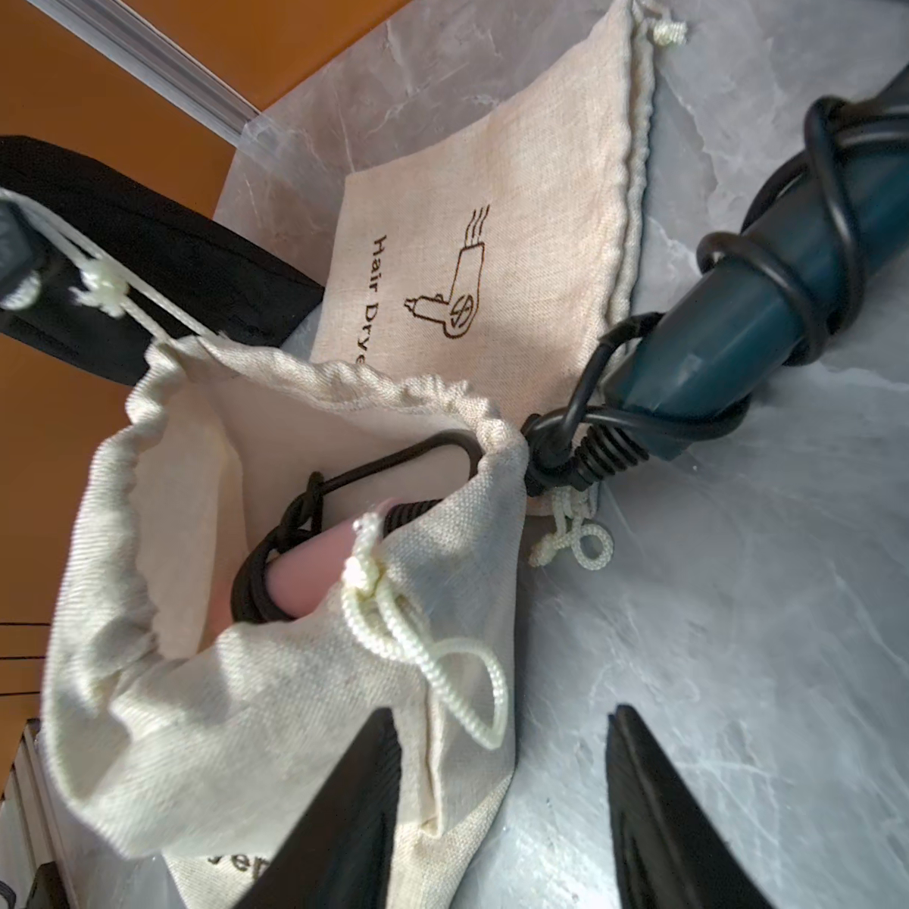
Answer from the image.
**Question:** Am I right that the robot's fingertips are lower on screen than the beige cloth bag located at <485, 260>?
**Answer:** Yes.

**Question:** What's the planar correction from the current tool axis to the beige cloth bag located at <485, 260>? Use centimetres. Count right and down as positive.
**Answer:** -1.1, -4.9

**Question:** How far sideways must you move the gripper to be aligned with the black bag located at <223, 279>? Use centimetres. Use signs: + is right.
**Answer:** -19.5

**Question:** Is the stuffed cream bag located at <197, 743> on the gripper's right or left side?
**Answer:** left

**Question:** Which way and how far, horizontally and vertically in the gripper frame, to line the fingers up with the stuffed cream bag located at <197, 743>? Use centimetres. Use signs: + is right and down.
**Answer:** -7.2, 2.4

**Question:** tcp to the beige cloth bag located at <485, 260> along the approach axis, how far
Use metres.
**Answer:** 0.216

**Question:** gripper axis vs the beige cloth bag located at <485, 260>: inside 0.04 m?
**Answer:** No.

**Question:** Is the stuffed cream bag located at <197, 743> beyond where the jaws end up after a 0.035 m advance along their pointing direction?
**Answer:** No.

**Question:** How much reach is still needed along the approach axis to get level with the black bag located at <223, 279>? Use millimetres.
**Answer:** 296

